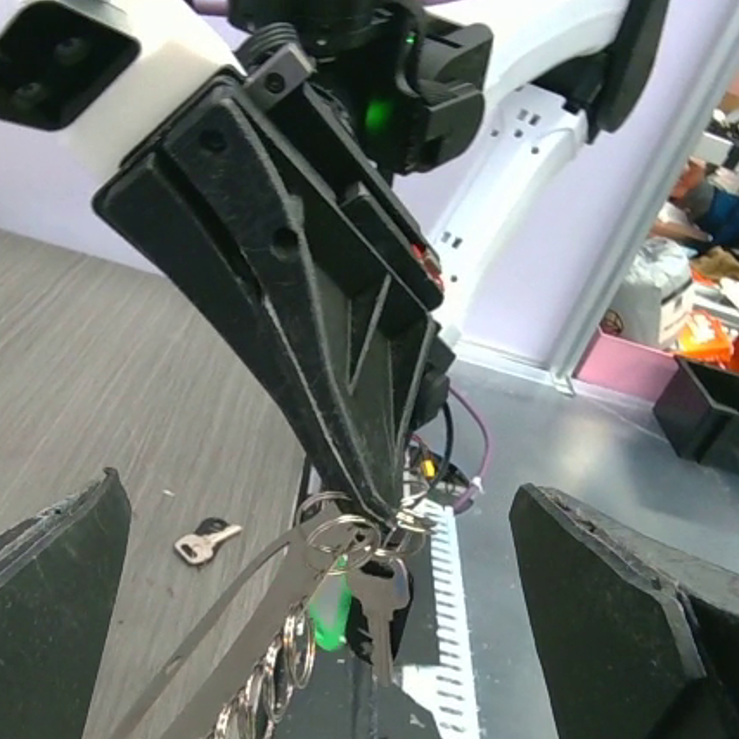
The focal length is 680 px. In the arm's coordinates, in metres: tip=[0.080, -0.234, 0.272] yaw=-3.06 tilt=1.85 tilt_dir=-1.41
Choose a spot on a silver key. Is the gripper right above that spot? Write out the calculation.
Silver key: at (196, 549)
Spot straight below the gripper: (276, 635)
Offset right in the image ≈ -0.027 m
Offset up in the image ≈ 0.227 m
Image right, in the arm's axes = (cos(yaw), sin(yaw)) = (cos(-3.06), sin(-3.06)) = (-0.997, -0.082)
Image up, in the arm's axes = (-sin(yaw), cos(yaw)) = (0.082, -0.997)
Move = offset right * image right + offset up * image up = -0.027 * (-0.997, -0.082) + 0.227 * (0.082, -0.997) = (0.046, -0.224) m
Goal = tip + move = (0.080, -0.234) + (0.046, -0.224) = (0.126, -0.458) m
Distance to move = sqrt(0.046^2 + (-0.224)^2) = 0.229 m
Lined up (within 0.02 m)? 0.229 >= 0.02, so no
